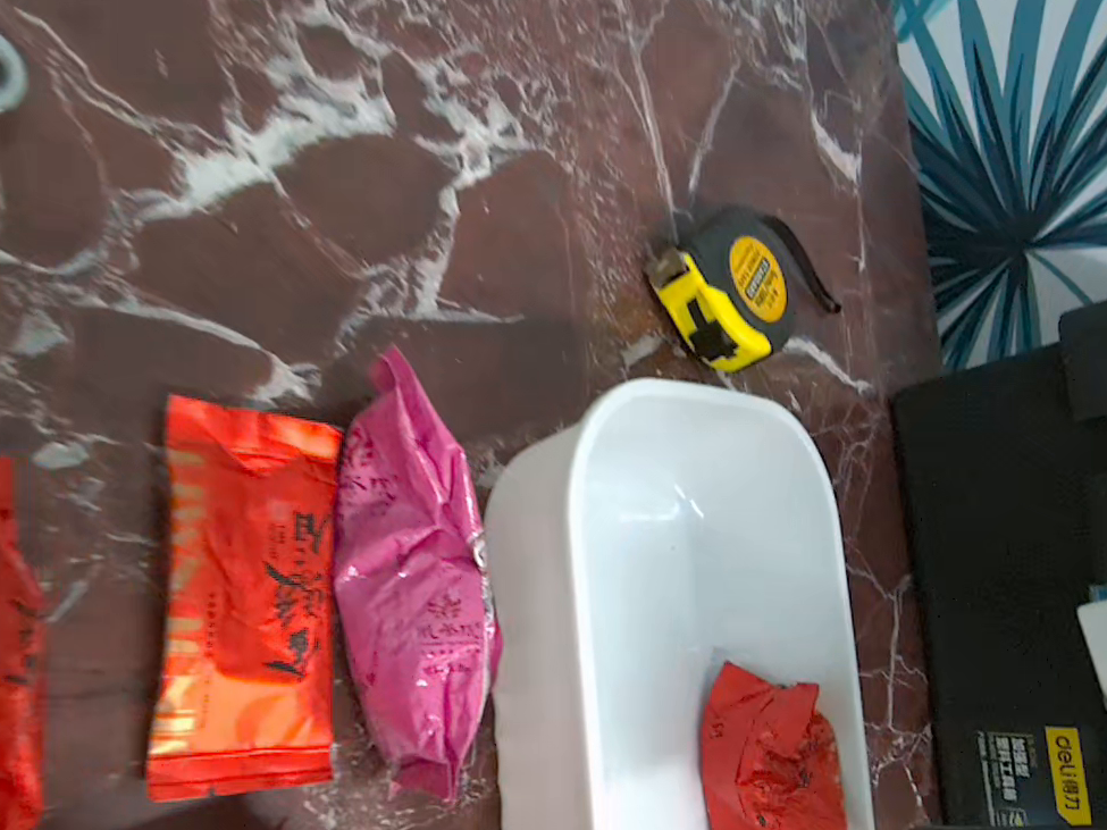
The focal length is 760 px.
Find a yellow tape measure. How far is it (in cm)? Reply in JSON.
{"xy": [735, 279], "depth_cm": 36.4}
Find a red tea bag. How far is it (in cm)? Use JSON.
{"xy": [772, 785], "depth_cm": 32.5}
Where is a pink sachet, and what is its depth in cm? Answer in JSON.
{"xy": [417, 610], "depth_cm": 22.5}
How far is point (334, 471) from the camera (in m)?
0.251
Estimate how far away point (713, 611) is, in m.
0.372
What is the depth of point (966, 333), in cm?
62.8
